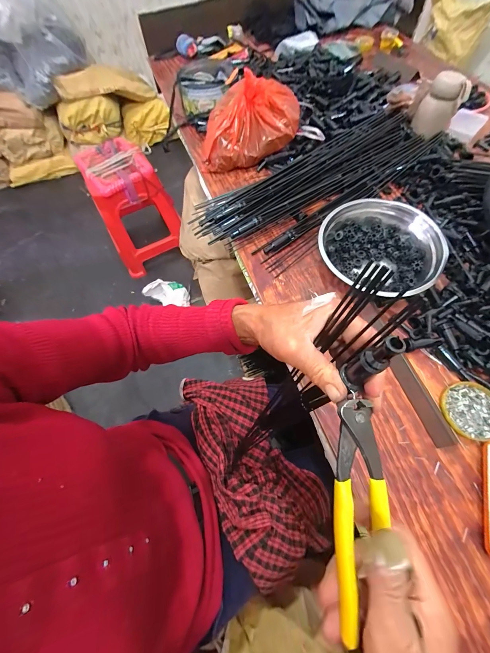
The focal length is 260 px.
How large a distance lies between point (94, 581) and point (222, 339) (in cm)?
22.1

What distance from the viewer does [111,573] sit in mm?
206

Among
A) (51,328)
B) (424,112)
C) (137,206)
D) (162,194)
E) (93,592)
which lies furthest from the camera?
(137,206)

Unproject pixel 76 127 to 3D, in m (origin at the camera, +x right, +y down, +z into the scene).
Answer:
(-1.166, -1.371, 1.823)

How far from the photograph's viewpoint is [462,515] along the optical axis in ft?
1.154

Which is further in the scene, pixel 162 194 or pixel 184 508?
pixel 162 194

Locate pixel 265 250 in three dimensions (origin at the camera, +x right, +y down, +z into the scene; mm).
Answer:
(45, -162, 565)

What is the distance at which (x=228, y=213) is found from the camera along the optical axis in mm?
590

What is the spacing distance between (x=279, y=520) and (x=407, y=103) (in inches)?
39.60

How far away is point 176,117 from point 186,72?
0.141 metres

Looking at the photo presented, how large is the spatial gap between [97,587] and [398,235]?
0.661 m

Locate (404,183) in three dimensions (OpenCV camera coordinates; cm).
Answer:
(38.0, -34.1, 62.8)

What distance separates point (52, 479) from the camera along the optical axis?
0.656ft

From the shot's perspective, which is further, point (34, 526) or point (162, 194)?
point (162, 194)

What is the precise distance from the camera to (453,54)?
1460mm

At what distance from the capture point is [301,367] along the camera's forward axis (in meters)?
0.227

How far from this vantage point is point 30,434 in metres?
0.204

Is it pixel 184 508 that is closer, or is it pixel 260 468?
pixel 184 508

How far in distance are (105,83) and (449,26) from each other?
6.661 feet

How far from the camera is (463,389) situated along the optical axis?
1.365 feet

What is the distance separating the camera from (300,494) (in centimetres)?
51.7

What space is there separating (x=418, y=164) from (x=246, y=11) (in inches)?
45.41

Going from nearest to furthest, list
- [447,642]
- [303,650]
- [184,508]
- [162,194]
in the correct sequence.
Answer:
1. [447,642]
2. [184,508]
3. [303,650]
4. [162,194]
